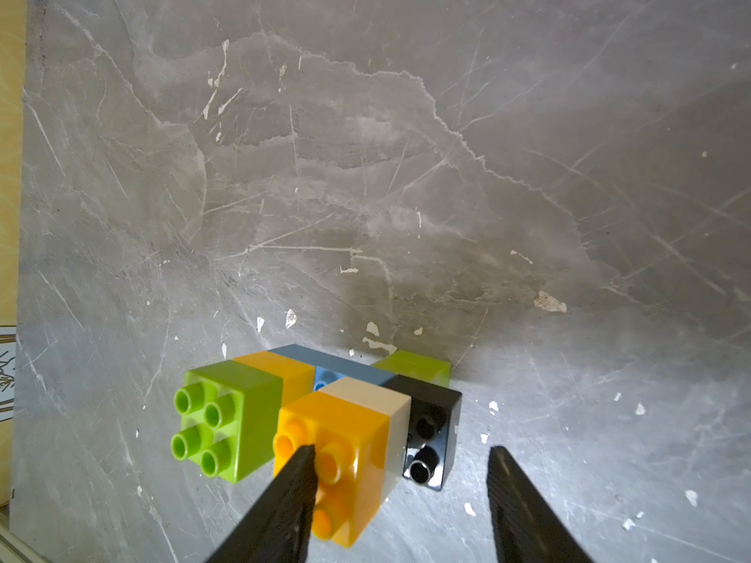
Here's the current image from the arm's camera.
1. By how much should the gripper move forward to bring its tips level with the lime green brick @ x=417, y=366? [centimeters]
about 6.5 cm
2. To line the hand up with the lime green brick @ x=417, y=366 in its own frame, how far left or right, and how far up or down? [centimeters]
0.8 cm right, then 2.1 cm down
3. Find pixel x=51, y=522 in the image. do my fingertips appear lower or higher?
higher
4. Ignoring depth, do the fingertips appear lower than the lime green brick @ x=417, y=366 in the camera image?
yes
